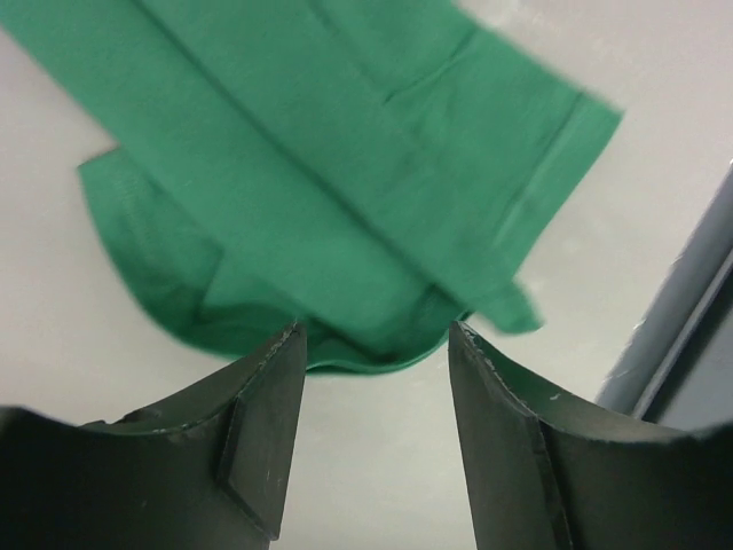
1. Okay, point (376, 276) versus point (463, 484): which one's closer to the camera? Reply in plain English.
Point (376, 276) is closest.
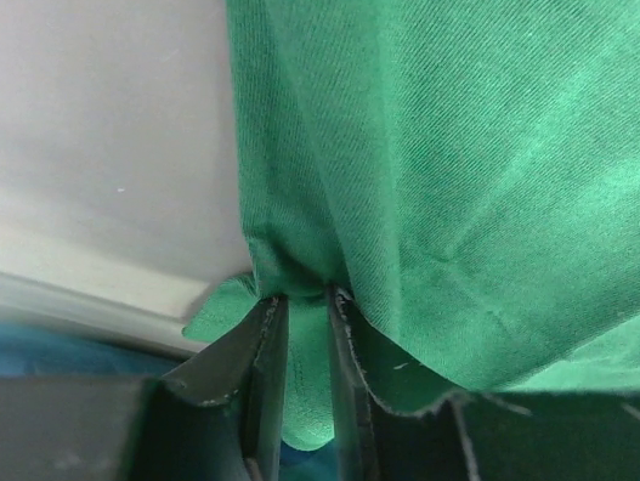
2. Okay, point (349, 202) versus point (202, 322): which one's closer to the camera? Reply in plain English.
Point (349, 202) is closest.
